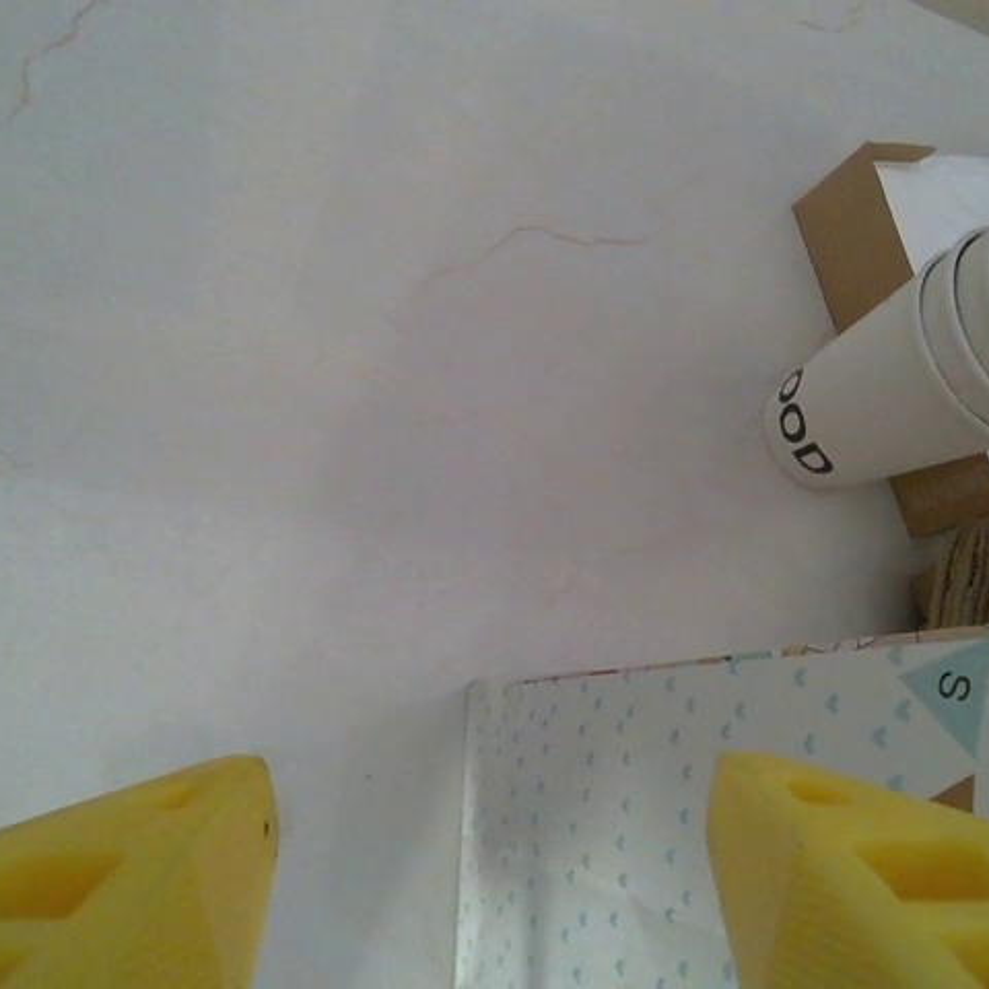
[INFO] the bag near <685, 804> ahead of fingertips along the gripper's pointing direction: 6.1 cm.
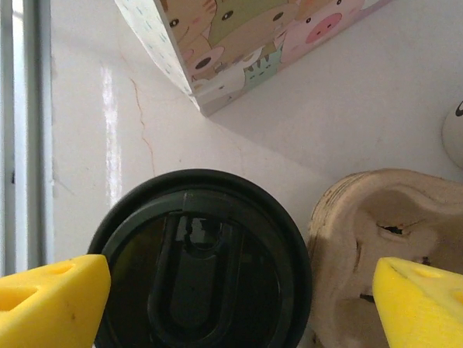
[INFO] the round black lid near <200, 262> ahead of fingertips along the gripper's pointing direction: 1.0 cm.
